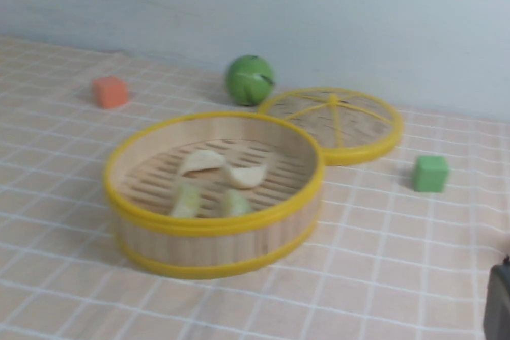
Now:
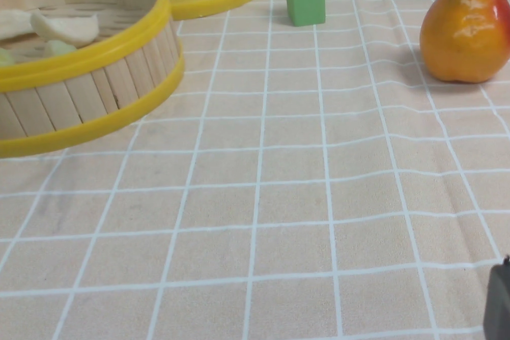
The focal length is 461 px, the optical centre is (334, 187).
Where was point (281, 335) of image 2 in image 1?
out of view
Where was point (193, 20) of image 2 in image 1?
[331, 168]
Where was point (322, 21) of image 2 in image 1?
[440, 190]
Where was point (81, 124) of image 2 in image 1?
[233, 264]
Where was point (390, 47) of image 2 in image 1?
[496, 232]
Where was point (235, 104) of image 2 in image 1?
[352, 264]
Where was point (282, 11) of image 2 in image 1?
[408, 173]
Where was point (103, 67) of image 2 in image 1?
[264, 226]
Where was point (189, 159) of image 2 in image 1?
[307, 313]
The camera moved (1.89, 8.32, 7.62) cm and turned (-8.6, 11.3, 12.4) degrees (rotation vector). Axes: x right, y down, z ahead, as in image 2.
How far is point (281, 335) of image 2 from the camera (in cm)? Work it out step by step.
Same point in image 1: out of view, so can't triangulate
Depth by eye ≈ 23.5 cm
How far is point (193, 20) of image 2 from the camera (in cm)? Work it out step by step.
Same point in image 1: (331, 168)
Lens distortion: small
With the camera's turn undone = (331, 168) rotated by (8.6, -11.3, -12.4) degrees = (227, 108)
Parallax in y = 108 − 20 = 88 px
Pixels from centre = 108 − 187 = -79 px
Depth = (focal length × move down − pixels from centre × move ahead) / parallax = (461 × 8.32 − (-79) × 7.62) / 88 = (3835.52 − (-601.98)) / 88 = 4437.5 / 88 = 50.4 cm
